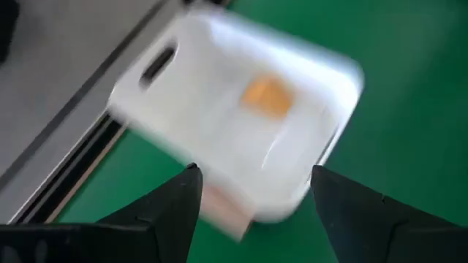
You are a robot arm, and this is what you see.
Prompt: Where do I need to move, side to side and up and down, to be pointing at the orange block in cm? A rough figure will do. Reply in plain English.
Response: 2 cm right and 1 cm up in the gripper's own frame.

